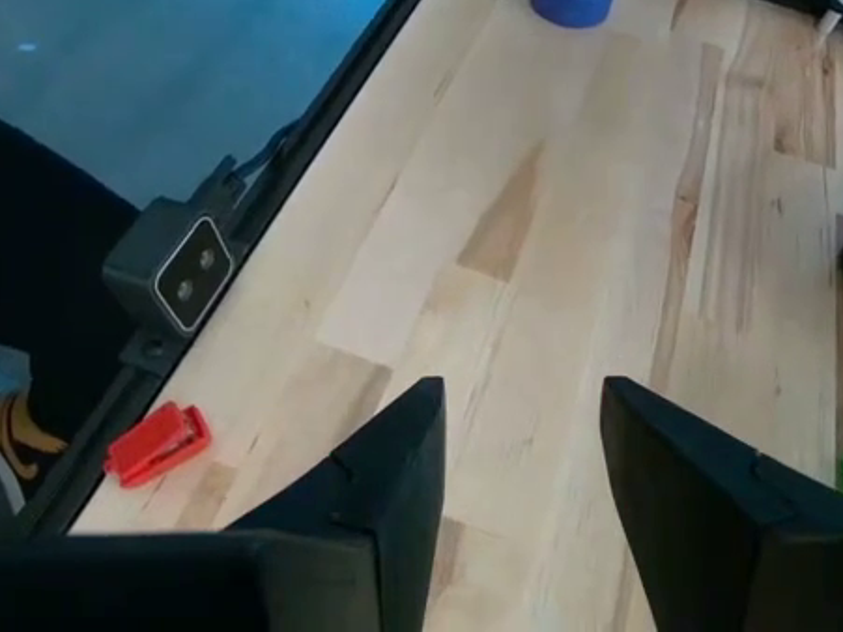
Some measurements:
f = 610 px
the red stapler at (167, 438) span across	2 cm
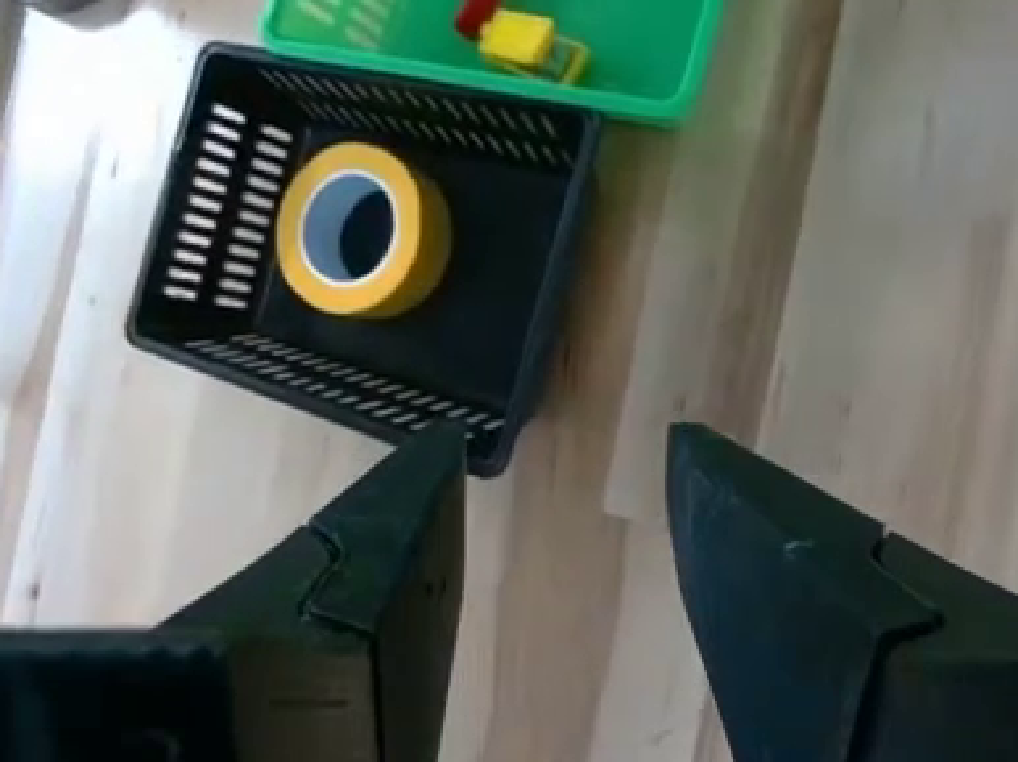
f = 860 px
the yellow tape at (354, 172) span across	6 cm
